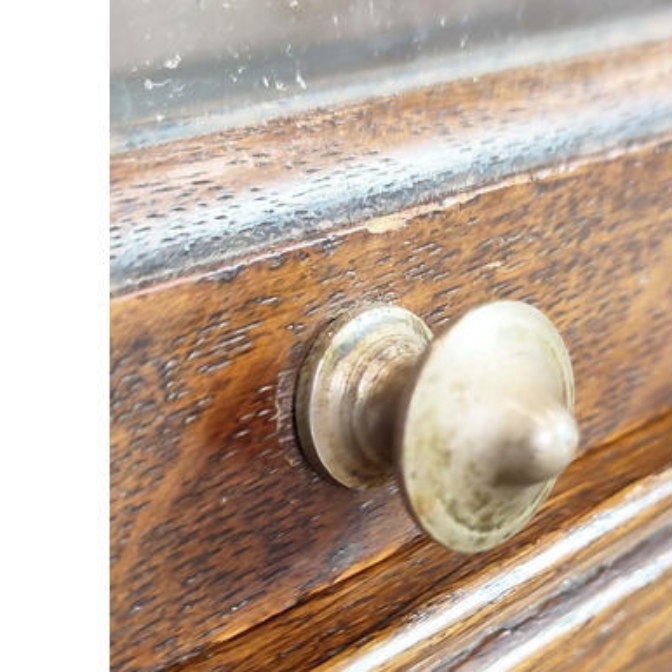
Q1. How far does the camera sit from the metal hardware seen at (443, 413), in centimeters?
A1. That's 12.3cm.

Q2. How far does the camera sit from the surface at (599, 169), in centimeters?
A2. That's 15.4cm.

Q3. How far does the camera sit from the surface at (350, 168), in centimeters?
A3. That's 13.1cm.

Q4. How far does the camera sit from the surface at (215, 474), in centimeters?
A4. That's 12.7cm.

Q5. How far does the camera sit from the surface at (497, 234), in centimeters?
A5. That's 14.4cm.

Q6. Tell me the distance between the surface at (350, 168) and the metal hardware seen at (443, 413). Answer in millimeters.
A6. I'd say 22mm.

